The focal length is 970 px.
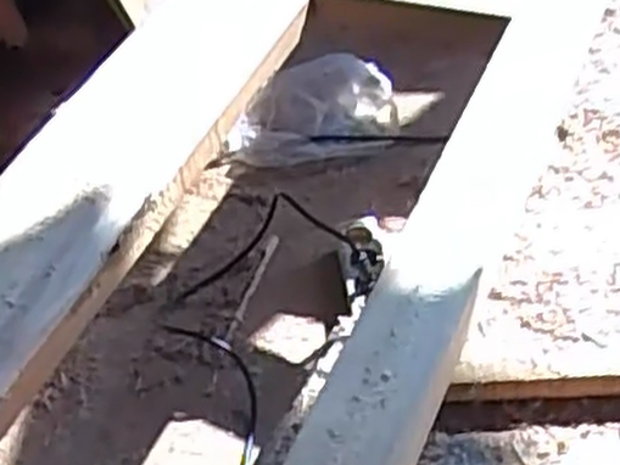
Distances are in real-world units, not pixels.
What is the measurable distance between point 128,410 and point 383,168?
53.7cm

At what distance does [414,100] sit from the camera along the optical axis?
61.53 inches

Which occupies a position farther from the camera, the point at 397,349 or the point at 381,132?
the point at 381,132

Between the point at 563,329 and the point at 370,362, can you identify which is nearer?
the point at 370,362

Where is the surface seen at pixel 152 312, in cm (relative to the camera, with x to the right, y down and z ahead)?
(-21.4, 10.9, 131.7)

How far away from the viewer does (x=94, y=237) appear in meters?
0.573

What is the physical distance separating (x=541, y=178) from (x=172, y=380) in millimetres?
701

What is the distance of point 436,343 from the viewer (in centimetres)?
49.1

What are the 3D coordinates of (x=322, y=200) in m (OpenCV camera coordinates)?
(0.018, -0.049, 1.471)

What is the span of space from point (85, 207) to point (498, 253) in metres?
0.255

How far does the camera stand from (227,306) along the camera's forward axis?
4.296ft

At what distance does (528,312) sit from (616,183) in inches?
5.59

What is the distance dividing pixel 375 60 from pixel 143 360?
62.0 centimetres

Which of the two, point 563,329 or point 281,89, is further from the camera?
point 281,89

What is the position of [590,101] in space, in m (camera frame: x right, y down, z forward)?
(0.203, -0.095, 0.705)

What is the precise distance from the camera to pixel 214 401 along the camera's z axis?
1.194 metres

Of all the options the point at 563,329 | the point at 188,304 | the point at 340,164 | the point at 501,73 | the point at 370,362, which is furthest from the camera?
the point at 340,164

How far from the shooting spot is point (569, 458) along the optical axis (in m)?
0.515

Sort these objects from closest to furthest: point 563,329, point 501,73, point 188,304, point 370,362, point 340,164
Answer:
point 370,362, point 563,329, point 501,73, point 188,304, point 340,164

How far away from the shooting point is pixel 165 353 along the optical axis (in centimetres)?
124.4

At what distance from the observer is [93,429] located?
3.923 feet

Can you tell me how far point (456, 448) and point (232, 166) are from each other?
1.023 meters

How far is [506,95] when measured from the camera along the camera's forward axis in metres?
0.647
